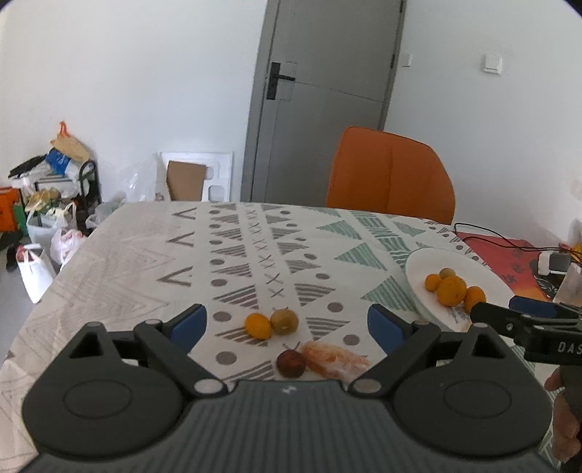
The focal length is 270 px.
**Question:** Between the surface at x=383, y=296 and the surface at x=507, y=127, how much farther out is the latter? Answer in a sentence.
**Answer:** Behind the surface at x=383, y=296, at a greater camera distance, sits the surface at x=507, y=127, by 0.40 metres.

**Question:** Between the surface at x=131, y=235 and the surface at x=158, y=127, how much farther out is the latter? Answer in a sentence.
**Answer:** Behind the surface at x=131, y=235, at a greater camera distance, sits the surface at x=158, y=127, by 1.03 metres.

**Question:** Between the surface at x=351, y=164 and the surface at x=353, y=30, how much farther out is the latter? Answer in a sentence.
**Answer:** Behind the surface at x=351, y=164, at a greater camera distance, sits the surface at x=353, y=30, by 0.54 metres.

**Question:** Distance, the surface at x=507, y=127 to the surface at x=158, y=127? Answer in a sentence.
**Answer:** distance from the surface at x=507, y=127 to the surface at x=158, y=127 is roughly 1.77 metres

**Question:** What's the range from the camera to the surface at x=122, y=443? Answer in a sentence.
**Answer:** Relative to the camera, the surface at x=122, y=443 sits at a depth of 0.03 metres.

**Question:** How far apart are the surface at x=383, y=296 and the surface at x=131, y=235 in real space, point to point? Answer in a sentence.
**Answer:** The surface at x=131, y=235 lies at a distance from the surface at x=383, y=296 of about 0.36 metres.

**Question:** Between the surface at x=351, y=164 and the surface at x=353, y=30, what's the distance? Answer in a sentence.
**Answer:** The straight-line distance between the surface at x=351, y=164 and the surface at x=353, y=30 is 1.24 metres.

